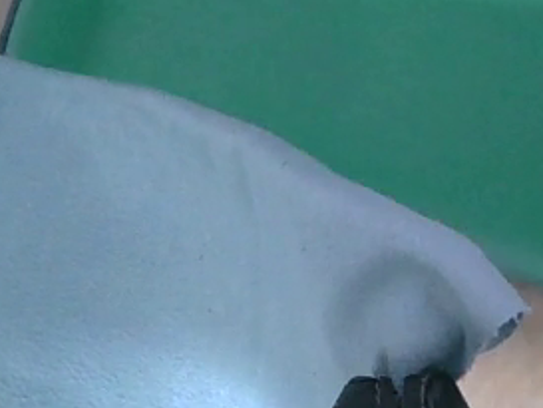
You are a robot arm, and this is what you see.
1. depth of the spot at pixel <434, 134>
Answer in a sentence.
From the viewpoint of this photo, the spot at pixel <434, 134> is 6.7 inches away.
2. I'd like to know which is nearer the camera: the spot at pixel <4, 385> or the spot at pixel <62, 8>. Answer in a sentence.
Weighing the spot at pixel <4, 385> against the spot at pixel <62, 8> for camera distance, the nearer is the spot at pixel <4, 385>.
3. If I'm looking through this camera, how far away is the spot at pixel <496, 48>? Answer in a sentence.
The spot at pixel <496, 48> is at a depth of 6.5 inches.
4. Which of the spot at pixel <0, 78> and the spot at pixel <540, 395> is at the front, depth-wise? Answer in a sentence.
In the depth comparison of the spot at pixel <0, 78> and the spot at pixel <540, 395>, the closer one is the spot at pixel <0, 78>.
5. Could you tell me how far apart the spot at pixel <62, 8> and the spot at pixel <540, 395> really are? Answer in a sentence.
As the crow flies, the spot at pixel <62, 8> to the spot at pixel <540, 395> is 5.7 inches.
